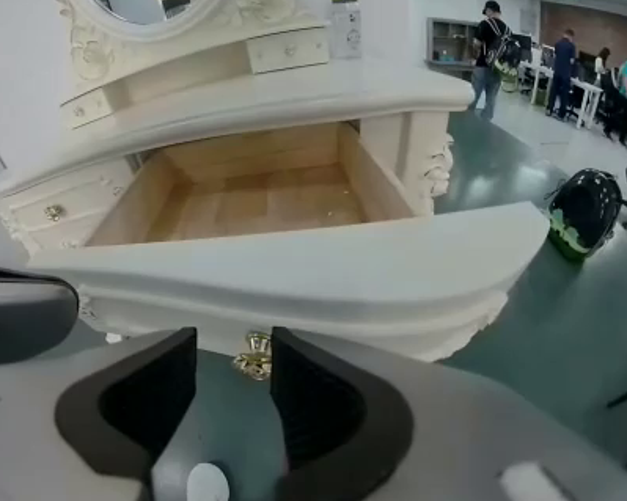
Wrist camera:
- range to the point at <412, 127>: 30.4 cm.
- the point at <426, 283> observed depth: 13.0 cm.
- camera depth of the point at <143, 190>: 26.8 cm.
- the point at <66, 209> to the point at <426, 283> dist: 53.1 cm.
